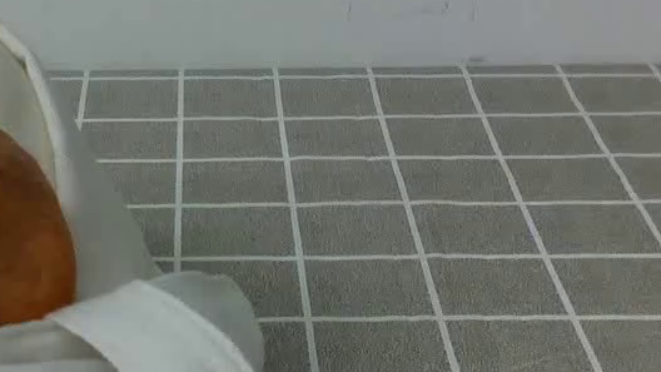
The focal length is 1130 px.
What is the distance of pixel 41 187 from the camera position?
23.7cm

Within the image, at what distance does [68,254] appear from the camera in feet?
0.78

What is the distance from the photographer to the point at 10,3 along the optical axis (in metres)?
0.57

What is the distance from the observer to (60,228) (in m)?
0.24
